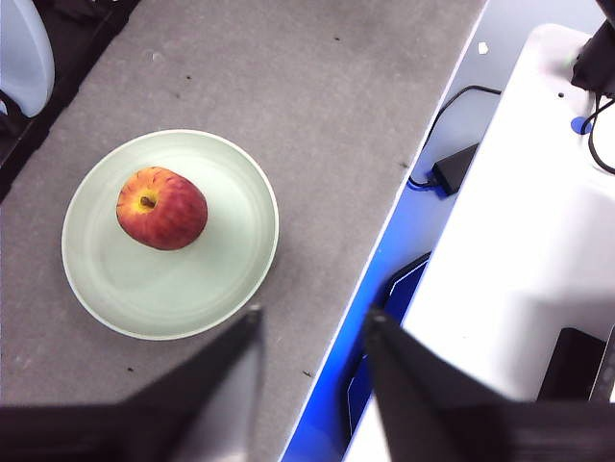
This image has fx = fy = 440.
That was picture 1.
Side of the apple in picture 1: left.
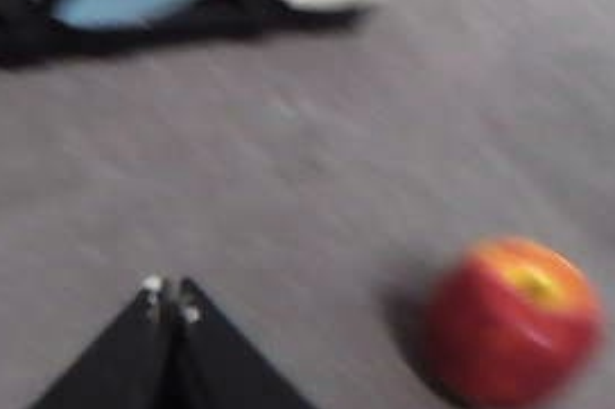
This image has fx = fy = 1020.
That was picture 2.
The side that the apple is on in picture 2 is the right.
